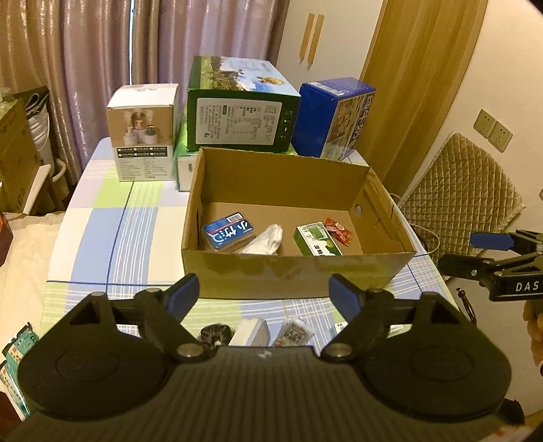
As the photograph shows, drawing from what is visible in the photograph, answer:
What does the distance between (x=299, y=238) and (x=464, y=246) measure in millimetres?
734

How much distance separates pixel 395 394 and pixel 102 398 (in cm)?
6.5

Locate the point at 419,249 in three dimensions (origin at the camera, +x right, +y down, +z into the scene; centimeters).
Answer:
(37.6, 8.3, 52.7)

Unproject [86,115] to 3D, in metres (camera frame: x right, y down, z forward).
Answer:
(-1.089, -0.610, 1.177)

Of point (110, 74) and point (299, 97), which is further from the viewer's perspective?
point (110, 74)

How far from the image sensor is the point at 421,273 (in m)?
0.478

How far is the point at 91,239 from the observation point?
1.290 feet

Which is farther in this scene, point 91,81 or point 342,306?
point 91,81

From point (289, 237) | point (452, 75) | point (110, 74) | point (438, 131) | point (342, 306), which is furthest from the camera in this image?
point (110, 74)

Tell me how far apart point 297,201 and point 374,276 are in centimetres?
23.1

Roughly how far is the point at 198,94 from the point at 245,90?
0.264 ft

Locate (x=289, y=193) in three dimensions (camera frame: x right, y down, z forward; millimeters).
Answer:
(52, -44, 513)

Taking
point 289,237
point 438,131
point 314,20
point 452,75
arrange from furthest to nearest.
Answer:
1. point 438,131
2. point 314,20
3. point 452,75
4. point 289,237

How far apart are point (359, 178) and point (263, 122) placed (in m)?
0.226

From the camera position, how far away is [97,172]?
512 mm

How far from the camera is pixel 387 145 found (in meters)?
0.866

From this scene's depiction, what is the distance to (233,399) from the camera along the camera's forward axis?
43mm

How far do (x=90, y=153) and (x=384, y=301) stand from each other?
1.800 metres

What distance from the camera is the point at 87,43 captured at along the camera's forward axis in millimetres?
873

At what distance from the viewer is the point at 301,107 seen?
1.693 feet

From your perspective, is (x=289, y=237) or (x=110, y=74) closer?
(x=289, y=237)

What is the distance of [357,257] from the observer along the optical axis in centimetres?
31.4

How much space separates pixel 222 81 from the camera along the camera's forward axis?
0.410 meters
